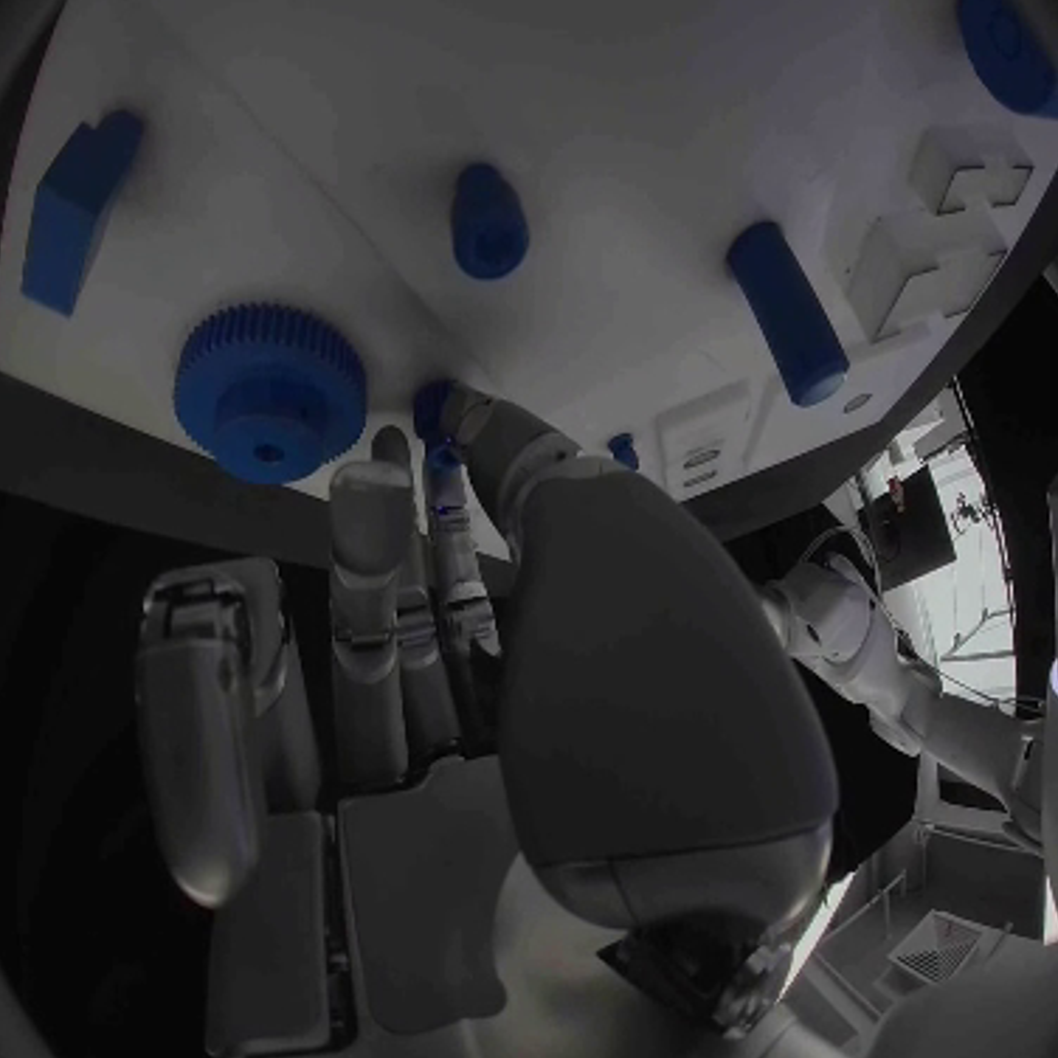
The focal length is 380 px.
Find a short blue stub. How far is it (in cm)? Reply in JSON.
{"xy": [485, 223], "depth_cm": 5.3}
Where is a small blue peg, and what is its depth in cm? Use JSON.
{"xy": [434, 400], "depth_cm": 12.4}
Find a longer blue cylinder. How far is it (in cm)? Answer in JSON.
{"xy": [789, 313], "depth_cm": 7.0}
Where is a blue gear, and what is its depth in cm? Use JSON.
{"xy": [271, 386], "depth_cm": 8.4}
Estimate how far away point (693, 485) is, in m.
0.270
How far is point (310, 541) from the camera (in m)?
0.209
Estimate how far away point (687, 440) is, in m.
0.199
